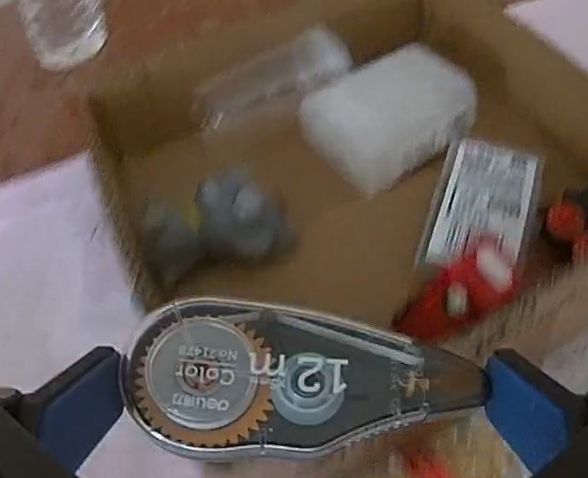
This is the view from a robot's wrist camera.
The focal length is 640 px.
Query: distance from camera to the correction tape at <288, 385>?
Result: 6in
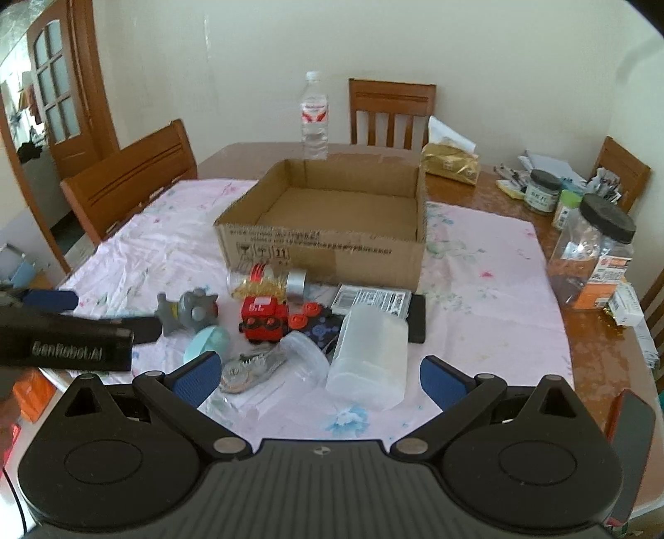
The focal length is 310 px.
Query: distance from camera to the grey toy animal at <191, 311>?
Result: 12in
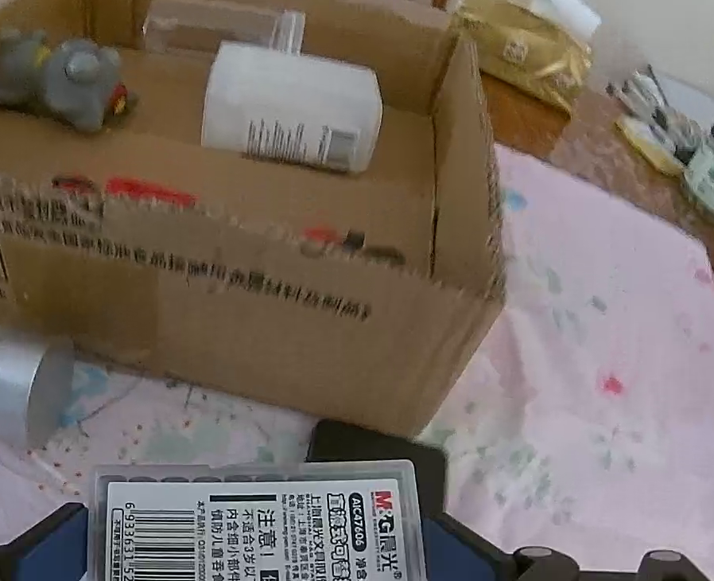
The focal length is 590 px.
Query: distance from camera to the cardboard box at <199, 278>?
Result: 7in
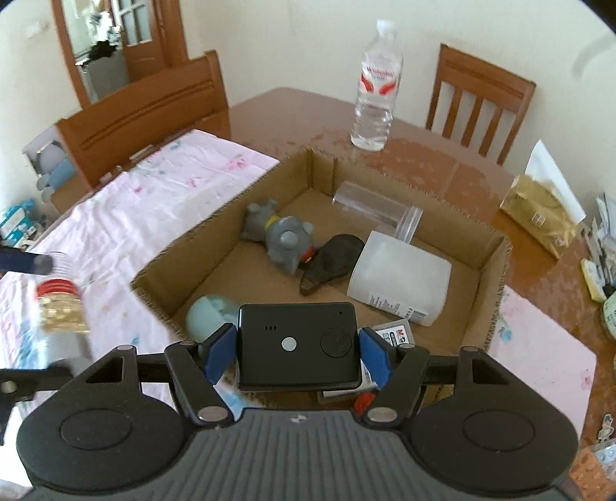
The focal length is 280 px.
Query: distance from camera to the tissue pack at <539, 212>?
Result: 12in
